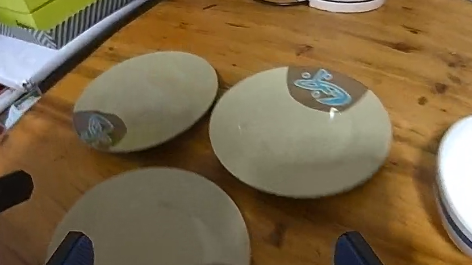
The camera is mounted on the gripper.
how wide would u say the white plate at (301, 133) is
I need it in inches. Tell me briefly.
Probably around 5.9 inches.
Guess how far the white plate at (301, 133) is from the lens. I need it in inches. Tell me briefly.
11.3 inches.
